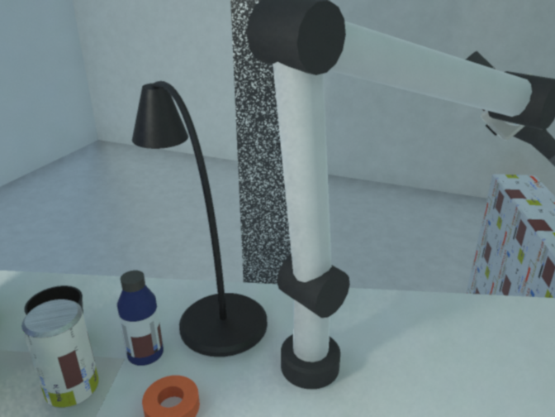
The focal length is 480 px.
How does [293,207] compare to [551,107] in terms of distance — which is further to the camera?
[551,107]

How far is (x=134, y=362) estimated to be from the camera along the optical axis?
0.659 meters

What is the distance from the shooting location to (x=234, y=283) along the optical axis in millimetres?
823

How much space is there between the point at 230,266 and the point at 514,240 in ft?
4.444

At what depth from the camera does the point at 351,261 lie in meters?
2.400

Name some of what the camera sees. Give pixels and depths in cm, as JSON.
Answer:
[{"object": "can", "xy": [61, 352], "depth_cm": 55.7}, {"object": "bottle", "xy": [139, 320], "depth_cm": 62.4}]

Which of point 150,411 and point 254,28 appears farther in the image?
point 150,411

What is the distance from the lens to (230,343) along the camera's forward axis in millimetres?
671

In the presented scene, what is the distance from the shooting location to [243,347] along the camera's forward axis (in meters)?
0.671

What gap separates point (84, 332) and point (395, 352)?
41.4 centimetres

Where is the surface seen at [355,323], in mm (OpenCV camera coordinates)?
(118, 175, 732)

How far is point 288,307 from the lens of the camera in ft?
2.516

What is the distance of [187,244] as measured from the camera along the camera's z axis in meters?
2.542

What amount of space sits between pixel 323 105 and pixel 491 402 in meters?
0.433

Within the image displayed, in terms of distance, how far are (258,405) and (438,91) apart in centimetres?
42.7

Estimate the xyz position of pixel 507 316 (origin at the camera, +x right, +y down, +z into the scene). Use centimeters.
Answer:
(35.6, 16.7, 74.6)

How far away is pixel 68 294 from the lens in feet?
2.264

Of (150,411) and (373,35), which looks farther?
(150,411)
